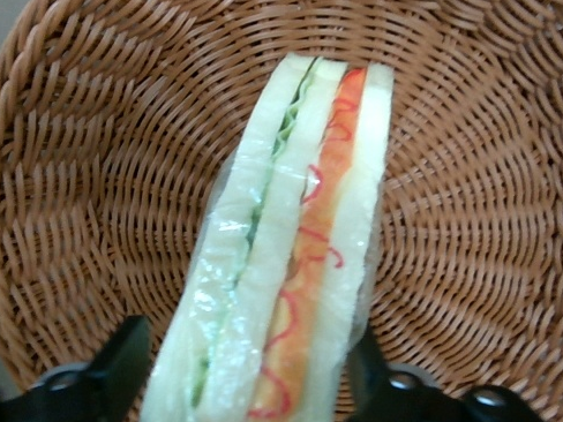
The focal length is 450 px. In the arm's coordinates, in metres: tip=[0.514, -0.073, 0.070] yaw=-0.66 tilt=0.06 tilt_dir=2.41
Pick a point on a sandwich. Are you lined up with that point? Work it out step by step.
Sandwich: pixel (286, 251)
Going straight down, the gripper lands at: (250, 331)
Error right in the picture: about 0.015 m
Error up in the picture: about 0.038 m
Picture right, in the arm's axes = (cos(yaw), sin(yaw)) = (cos(-0.66), sin(-0.66)) = (0.790, -0.613)
Picture up, in the arm's axes = (-sin(yaw), cos(yaw)) = (0.613, 0.790)
Move = error right * picture right + error up * picture up = 0.015 * (0.790, -0.613) + 0.038 * (0.613, 0.790) = (0.035, 0.021) m
New position = tip + move = (0.514, -0.073) + (0.035, 0.021) = (0.549, -0.052) m
Distance to move = sqrt(0.035^2 + 0.021^2) = 0.041 m
Lined up (within 0.02 m)? 0.041 >= 0.02, so no
